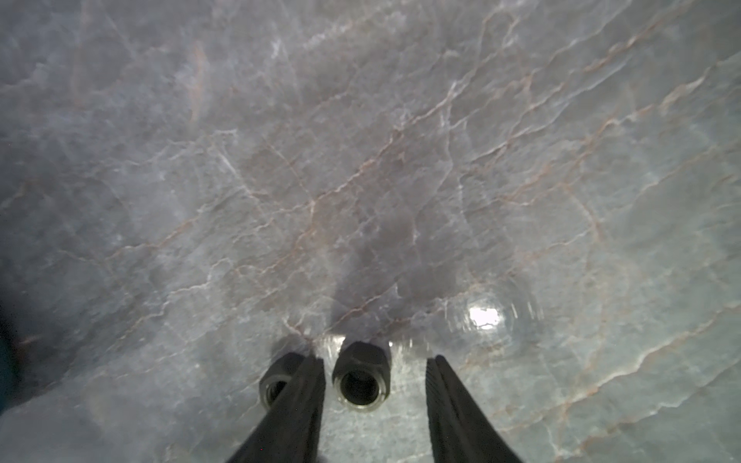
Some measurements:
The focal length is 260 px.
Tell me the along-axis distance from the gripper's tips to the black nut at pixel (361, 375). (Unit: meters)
The black nut at pixel (361, 375) is 0.005 meters ahead.
